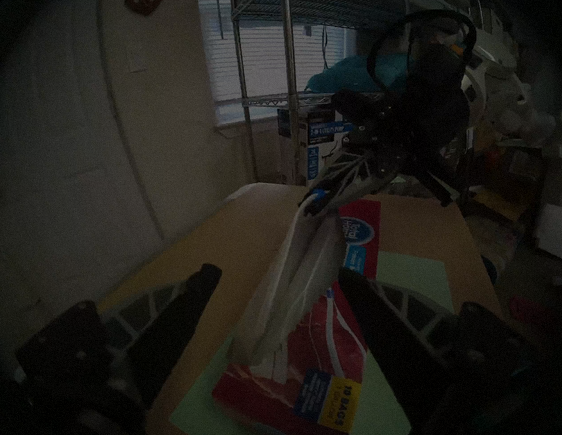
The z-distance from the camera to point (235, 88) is 1008 millimeters.
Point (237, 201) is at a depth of 481 millimeters.
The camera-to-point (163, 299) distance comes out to 78 millimeters.
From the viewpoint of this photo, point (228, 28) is 859 millimeters away.
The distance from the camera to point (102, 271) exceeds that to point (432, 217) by 671 millimeters.
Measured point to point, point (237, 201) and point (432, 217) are 388 millimeters apart.
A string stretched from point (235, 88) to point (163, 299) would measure 1155 millimeters.
